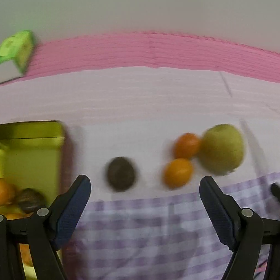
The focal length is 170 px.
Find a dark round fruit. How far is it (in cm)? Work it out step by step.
Position in the image: (121, 173)
Opposite edges: (112, 159), (129, 188)
Size in the image = √((129 - 112)² + (188 - 159)²) = 34 px
Physical size ≈ 4.2 cm
Distance = focal length · physical size / size in the image = 170 · 4.2 / 34 = 21.0 cm
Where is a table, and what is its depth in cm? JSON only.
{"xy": [144, 99], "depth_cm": 29.4}
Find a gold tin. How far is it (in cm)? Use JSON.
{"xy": [33, 149], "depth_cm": 22.5}
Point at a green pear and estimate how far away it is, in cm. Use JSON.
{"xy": [223, 148], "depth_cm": 20.0}
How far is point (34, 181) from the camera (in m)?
0.203
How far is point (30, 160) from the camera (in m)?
0.216
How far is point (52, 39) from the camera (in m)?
0.357
